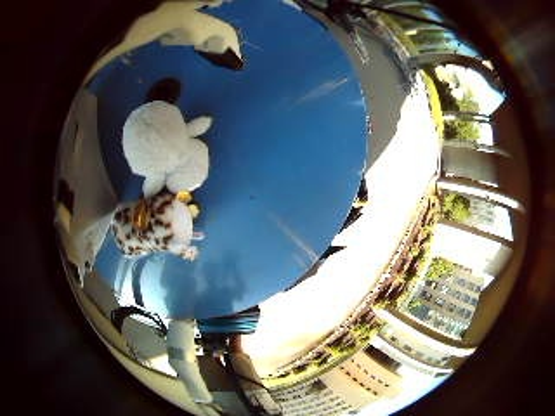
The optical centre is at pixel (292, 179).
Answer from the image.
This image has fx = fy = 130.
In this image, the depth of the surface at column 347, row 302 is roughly 2.19 meters.
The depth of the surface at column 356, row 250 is 1.84 meters.
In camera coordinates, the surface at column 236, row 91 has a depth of 0.19 meters.
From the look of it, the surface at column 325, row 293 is 1.66 meters from the camera.
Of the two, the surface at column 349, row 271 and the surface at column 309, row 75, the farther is the surface at column 349, row 271.
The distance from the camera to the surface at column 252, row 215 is 0.25 meters.
